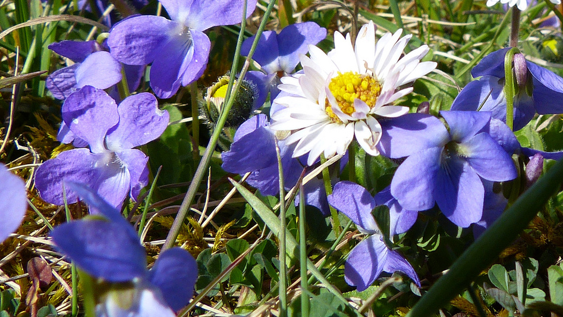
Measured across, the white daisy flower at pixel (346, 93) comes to 0.022m.
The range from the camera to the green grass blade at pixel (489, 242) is 0.072m.
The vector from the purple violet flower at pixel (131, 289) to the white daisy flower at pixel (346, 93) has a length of 0.035m.
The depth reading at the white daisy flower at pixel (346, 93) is 0.094m.
